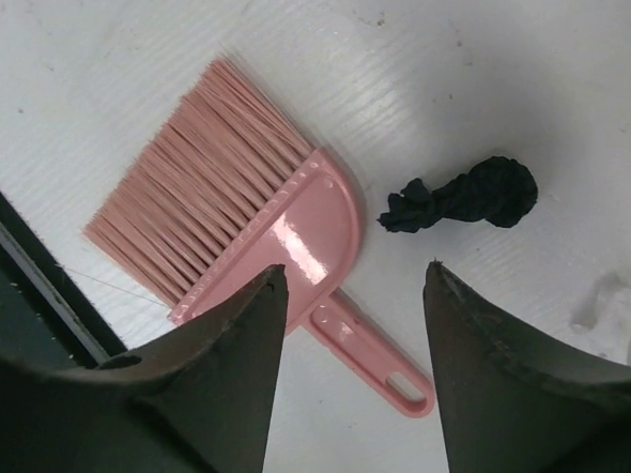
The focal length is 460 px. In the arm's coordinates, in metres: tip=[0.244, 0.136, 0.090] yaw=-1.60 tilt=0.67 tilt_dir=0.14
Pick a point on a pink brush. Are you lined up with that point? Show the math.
Pink brush: at (230, 202)
Where the gripper would land, going straight down: (377, 223)
Gap right in the image ~ -0.073 m
Gap up in the image ~ 0.009 m
Image right, in the arm's axes = (cos(yaw), sin(yaw)) = (cos(-1.60), sin(-1.60)) = (-0.029, -1.000)
Image up, in the arm's axes = (-sin(yaw), cos(yaw)) = (1.000, -0.029)
Move = gap right * image right + gap up * image up = -0.073 * (-0.029, -1.000) + 0.009 * (1.000, -0.029) = (0.011, 0.073) m
New position = tip + move = (0.244, 0.136) + (0.011, 0.073) = (0.255, 0.209) m
Length of the move = sqrt(0.011**2 + 0.073**2) = 0.074 m
Lined up (within 0.02 m)? 0.074 >= 0.02, so no
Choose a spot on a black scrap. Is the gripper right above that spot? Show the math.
Black scrap: at (492, 194)
Where the gripper would land, going straight down: (377, 223)
Gap right in the image ~ 0.051 m
Gap up in the image ~ 0.017 m
Image right, in the arm's axes = (cos(yaw), sin(yaw)) = (cos(-1.60), sin(-1.60)) = (-0.029, -1.000)
Image up, in the arm's axes = (-sin(yaw), cos(yaw)) = (1.000, -0.029)
Move = gap right * image right + gap up * image up = 0.051 * (-0.029, -1.000) + 0.017 * (1.000, -0.029) = (0.016, -0.051) m
New position = tip + move = (0.244, 0.136) + (0.016, -0.051) = (0.260, 0.085) m
Length of the move = sqrt(0.016**2 + (-0.051)**2) = 0.053 m
Lined up (within 0.02 m)? 0.053 >= 0.02, so no
